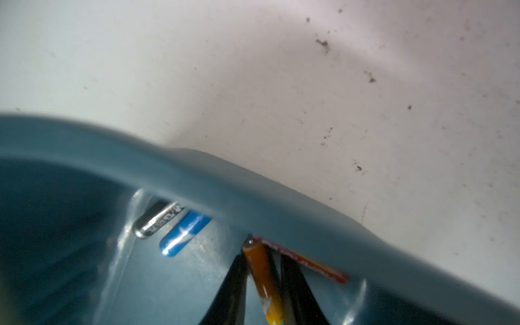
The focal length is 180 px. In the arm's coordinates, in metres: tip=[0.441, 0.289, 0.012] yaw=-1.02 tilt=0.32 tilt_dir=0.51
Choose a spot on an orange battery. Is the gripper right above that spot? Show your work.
Orange battery: at (262, 281)
Spot straight below the gripper: (261, 265)
Offset right in the picture ≈ 0.001 m
Offset up in the picture ≈ -0.001 m
Picture right, in the arm's axes = (cos(yaw), sin(yaw)) = (cos(-1.02), sin(-1.02)) = (0.523, -0.852)
Picture up, in the arm's axes = (-sin(yaw), cos(yaw)) = (0.852, 0.523)
Move = offset right · picture right + offset up · picture up = 0.001 · (0.523, -0.852) + (-0.001) · (0.852, 0.523) = (0.000, -0.001) m
New position = tip + move = (0.441, 0.289) + (0.000, -0.001) = (0.441, 0.288) m
Length of the move = √(0.000² + (-0.001)²) = 0.001 m
Lined up (within 0.02 m)? 0.001 < 0.02, so yes
